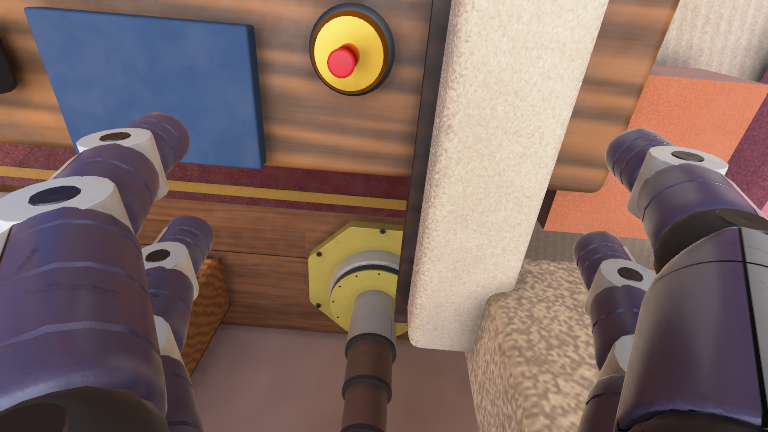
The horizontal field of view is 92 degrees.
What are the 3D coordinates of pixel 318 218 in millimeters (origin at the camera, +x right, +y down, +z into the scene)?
(-252, 10, 1433)

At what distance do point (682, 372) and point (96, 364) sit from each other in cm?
9.5

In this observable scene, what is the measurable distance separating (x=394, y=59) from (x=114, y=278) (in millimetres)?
443

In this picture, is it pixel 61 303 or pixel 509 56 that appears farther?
pixel 509 56

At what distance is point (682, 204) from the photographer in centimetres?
11.6

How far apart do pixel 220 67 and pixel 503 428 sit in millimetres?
536

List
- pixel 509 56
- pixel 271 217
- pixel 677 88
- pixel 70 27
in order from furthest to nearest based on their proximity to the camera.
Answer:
pixel 271 217, pixel 677 88, pixel 70 27, pixel 509 56

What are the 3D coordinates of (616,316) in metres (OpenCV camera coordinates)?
(0.096, 0.042, 0.154)

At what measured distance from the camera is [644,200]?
0.137 meters

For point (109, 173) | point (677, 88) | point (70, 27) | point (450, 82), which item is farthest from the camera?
point (677, 88)

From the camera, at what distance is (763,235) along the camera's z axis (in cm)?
9.1

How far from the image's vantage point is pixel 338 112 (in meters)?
0.500

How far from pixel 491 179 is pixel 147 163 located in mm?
361

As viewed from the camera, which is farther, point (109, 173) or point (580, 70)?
point (580, 70)

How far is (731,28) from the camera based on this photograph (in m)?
0.570

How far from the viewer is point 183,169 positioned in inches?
52.04

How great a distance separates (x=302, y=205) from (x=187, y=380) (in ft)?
4.162

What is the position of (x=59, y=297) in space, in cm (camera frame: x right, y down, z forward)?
(-6.0, 1.5, 6.8)

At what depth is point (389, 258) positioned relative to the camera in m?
1.405

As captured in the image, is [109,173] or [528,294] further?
[528,294]

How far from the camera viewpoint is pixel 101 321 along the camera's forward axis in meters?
0.067

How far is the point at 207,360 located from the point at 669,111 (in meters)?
1.734

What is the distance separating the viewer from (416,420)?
1.419 m
